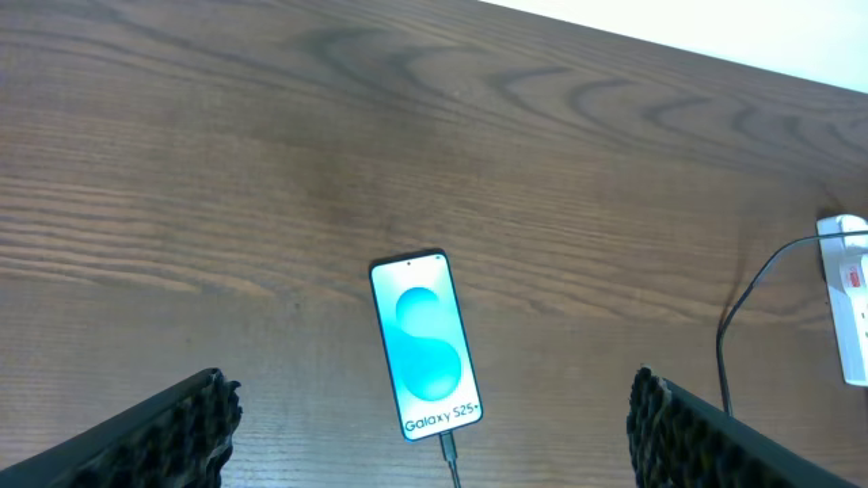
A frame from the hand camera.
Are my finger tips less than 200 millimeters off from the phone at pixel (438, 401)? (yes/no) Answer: no
